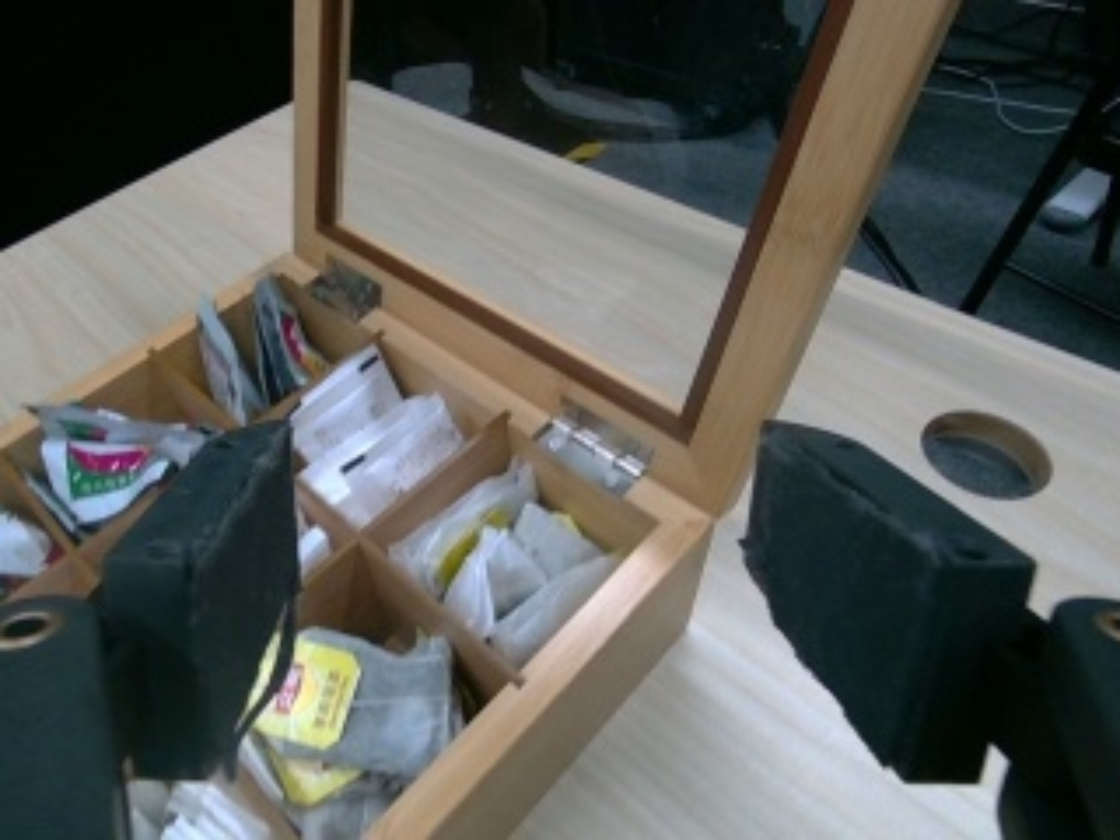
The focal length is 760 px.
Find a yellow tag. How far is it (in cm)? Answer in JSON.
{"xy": [306, 712], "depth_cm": 22.3}
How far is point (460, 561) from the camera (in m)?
0.255
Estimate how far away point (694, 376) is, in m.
0.237
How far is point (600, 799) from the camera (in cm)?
25.5
